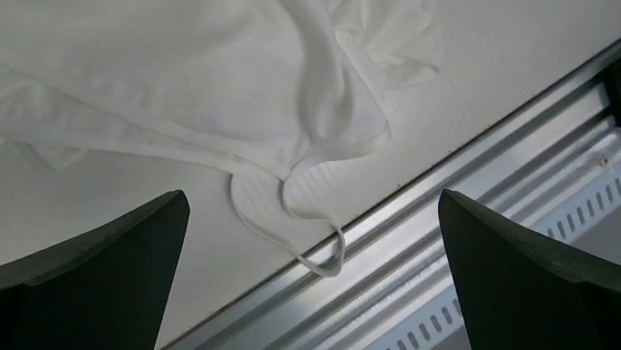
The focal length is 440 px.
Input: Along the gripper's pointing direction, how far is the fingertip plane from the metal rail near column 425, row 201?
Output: Estimated 8.9 cm.
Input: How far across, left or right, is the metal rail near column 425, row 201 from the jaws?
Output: From here, 8.0 cm to the right.
